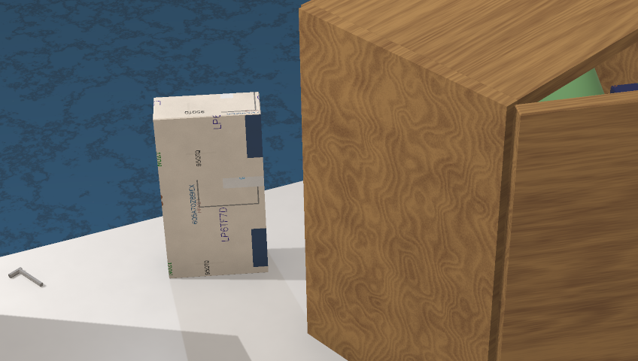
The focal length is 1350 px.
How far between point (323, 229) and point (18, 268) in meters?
0.340

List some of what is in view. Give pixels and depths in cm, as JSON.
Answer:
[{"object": "hex key", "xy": [25, 275], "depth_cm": 129.5}]

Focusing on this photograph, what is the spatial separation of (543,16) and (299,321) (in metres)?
0.384

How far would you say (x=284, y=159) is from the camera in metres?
2.944

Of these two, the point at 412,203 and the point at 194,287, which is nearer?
the point at 412,203

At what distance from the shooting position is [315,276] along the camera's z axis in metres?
1.176

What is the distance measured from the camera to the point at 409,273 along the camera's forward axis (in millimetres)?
1074

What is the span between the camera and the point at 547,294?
3.295 ft

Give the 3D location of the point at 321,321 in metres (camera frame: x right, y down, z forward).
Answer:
(0.002, 0.125, 1.199)

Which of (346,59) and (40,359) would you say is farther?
(40,359)

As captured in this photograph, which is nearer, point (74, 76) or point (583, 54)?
point (583, 54)

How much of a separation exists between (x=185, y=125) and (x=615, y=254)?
405mm

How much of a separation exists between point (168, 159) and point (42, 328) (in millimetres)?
196

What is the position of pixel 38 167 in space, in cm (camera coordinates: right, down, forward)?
(-61.0, -2.9, 293.5)

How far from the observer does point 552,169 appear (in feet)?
3.078

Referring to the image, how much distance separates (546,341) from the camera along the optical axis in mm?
1032

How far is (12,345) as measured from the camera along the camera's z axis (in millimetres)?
1218

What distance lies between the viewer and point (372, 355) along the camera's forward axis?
1163 mm
